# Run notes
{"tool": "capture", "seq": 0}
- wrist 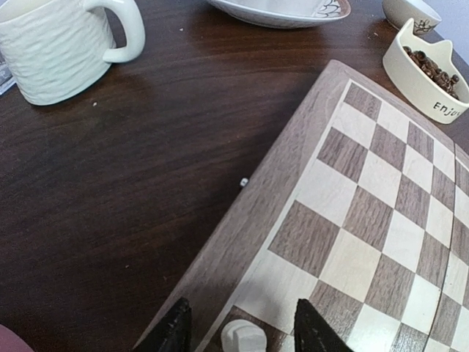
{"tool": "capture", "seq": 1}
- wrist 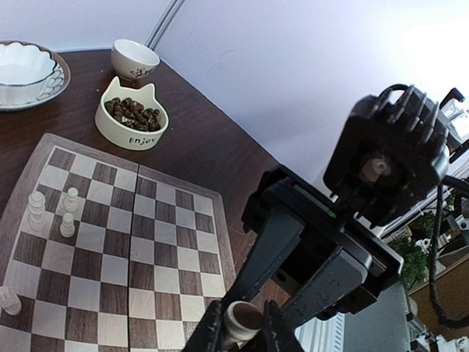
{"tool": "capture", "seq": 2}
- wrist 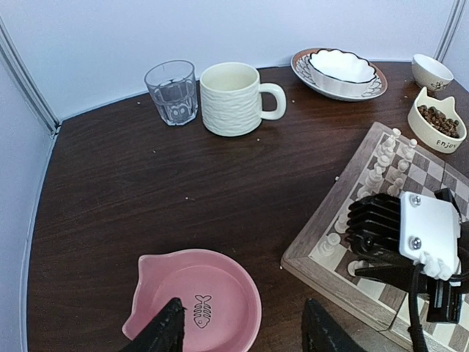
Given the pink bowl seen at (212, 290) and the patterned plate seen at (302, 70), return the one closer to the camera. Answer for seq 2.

The pink bowl

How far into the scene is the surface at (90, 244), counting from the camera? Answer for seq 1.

Approx. 8.4 inches

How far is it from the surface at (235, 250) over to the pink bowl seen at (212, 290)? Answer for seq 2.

Approx. 2.2 inches

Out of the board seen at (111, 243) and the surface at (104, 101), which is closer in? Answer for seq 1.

The board seen at (111, 243)

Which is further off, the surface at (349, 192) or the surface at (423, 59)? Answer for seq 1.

The surface at (423, 59)

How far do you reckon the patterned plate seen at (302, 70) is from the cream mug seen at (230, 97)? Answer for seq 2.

Approx. 8.0 inches

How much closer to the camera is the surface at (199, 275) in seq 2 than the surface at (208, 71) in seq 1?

18.0 inches

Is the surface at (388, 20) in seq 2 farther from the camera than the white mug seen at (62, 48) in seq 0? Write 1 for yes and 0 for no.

1

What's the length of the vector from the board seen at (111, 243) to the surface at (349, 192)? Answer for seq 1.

Approx. 9.2 inches

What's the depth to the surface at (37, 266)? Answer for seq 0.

Approx. 4.4 inches

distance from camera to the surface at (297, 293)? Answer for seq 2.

Approx. 9.9 inches

